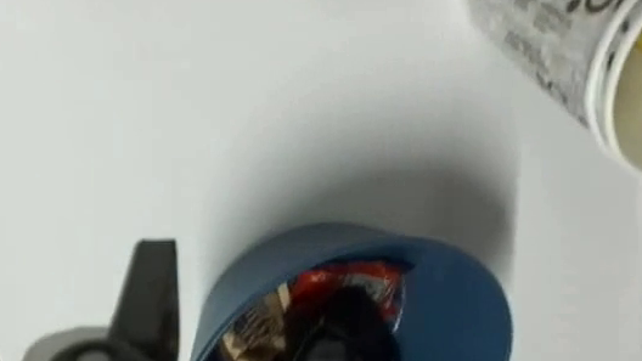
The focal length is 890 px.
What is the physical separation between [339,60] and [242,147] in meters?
0.062

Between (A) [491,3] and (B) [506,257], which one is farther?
(B) [506,257]

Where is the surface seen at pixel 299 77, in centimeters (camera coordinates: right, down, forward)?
(-1.0, -4.9, 41.7)

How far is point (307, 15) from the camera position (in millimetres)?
403

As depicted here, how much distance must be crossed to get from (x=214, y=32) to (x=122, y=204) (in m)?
0.092

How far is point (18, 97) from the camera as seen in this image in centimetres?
36.6

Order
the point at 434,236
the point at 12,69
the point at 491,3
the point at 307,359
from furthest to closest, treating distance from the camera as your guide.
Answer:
the point at 434,236, the point at 307,359, the point at 491,3, the point at 12,69

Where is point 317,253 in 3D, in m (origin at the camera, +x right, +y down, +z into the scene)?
(-0.002, 0.034, 0.417)

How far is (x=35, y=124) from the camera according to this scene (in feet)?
1.229

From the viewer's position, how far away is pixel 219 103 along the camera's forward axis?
16.01 inches

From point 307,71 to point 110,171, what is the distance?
103mm

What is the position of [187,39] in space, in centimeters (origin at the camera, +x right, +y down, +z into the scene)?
(-5.8, -6.2, 38.5)

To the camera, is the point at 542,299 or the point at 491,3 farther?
the point at 542,299

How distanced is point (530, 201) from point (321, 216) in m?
0.132

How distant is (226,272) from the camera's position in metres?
0.452

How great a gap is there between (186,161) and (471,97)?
153 mm

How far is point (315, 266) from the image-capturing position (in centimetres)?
41.2

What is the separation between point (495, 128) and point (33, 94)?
242mm

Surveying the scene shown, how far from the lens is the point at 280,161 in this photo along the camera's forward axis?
43.5 centimetres

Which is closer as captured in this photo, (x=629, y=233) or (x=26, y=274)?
(x=26, y=274)

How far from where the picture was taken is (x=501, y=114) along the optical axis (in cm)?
47.9

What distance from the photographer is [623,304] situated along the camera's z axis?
1.967 feet

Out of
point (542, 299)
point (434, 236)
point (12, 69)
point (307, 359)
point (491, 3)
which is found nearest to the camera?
point (12, 69)
